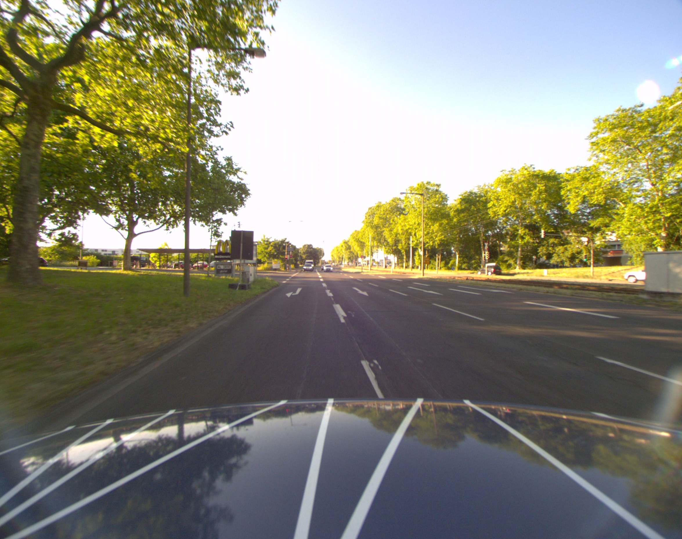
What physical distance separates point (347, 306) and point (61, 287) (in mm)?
9912

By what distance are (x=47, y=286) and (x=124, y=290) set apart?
2021mm

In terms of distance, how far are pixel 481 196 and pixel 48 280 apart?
65.4 meters

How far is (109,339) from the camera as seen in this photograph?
4.95 meters

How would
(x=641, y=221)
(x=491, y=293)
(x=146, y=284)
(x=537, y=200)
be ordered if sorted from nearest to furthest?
(x=146, y=284) → (x=491, y=293) → (x=641, y=221) → (x=537, y=200)

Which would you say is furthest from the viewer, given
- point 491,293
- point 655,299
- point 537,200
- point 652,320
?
point 537,200

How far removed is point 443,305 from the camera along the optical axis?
11206mm

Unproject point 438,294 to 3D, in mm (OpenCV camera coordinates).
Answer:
(5482, 1433, 15209)

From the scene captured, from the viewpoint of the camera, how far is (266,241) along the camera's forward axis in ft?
173

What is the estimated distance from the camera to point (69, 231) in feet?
62.4

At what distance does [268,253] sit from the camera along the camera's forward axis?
50.3 metres

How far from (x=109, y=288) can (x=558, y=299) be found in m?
19.7

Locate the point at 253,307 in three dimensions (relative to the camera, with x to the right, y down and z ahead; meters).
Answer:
(-3.60, 1.53, 10.59)

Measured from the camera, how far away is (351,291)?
17.0 metres

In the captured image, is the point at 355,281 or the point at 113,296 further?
the point at 355,281

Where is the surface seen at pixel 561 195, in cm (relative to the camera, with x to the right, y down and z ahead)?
(3722, -1248, 4626)

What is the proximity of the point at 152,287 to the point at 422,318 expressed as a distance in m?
11.1

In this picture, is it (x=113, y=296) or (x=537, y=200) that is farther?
(x=537, y=200)

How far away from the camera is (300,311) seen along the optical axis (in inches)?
373

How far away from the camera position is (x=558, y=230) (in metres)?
51.7

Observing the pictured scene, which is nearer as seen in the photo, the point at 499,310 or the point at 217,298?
the point at 499,310

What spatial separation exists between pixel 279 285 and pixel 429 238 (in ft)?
142

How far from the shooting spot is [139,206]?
755 inches
